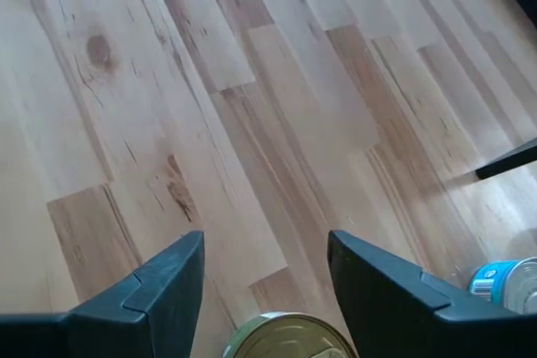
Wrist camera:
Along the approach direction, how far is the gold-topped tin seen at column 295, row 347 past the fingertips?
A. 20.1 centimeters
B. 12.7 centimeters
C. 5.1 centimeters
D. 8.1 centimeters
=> C. 5.1 centimeters
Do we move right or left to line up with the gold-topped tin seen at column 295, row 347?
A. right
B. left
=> A. right
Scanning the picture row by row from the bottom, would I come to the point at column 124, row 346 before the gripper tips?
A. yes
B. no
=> A. yes
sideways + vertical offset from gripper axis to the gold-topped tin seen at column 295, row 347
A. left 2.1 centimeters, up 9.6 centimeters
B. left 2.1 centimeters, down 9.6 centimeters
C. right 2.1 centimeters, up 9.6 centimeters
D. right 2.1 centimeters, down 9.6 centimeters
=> D. right 2.1 centimeters, down 9.6 centimeters
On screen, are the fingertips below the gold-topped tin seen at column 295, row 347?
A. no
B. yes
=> A. no
